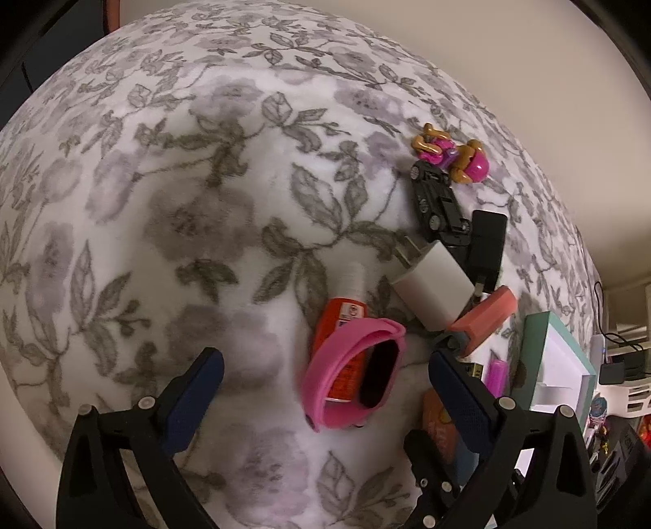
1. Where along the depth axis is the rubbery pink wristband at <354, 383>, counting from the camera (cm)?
Depth: 11.8 cm.
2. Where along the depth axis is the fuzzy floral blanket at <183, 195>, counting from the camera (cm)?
Depth: 13.4 cm.
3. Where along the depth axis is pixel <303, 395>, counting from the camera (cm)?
Depth: 11.0 cm.
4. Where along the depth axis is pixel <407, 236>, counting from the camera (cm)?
Depth: 17.1 cm.
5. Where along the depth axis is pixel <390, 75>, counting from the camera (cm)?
Depth: 23.5 cm.
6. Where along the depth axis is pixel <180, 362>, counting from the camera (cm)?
Depth: 11.3 cm.
